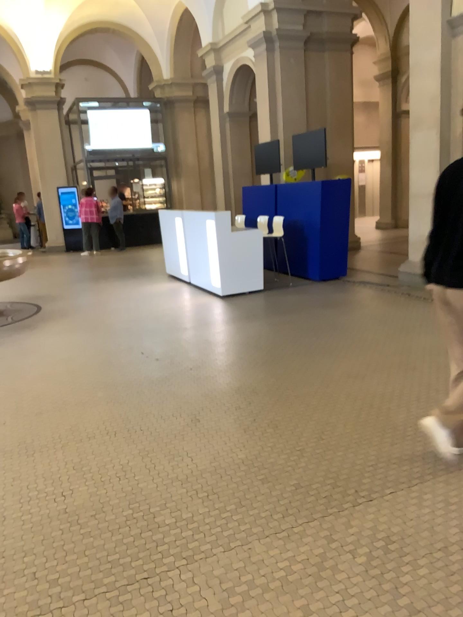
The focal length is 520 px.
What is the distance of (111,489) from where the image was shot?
102 inches

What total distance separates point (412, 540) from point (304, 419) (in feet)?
3.91

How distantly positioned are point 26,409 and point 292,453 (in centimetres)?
196

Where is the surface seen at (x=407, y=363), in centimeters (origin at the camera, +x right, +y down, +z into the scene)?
(136, 44, 403)

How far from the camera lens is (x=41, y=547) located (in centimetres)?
220

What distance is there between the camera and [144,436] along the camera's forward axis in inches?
123

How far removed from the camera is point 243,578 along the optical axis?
1.94 meters

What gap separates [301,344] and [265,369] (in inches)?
26.3

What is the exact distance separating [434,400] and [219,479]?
5.22 ft

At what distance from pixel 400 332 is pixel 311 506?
2825 mm

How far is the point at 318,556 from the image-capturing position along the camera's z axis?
6.65 feet

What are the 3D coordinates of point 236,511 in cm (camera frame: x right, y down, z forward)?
(2, 93, 235)

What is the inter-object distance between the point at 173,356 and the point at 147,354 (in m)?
0.27

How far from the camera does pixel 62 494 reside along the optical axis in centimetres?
258

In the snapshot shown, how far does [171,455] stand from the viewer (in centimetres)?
288

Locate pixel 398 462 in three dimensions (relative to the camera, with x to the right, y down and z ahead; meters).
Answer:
(0.84, 0.80, 2.65)

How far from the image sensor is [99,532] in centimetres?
226

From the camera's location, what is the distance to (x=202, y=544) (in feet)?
7.02
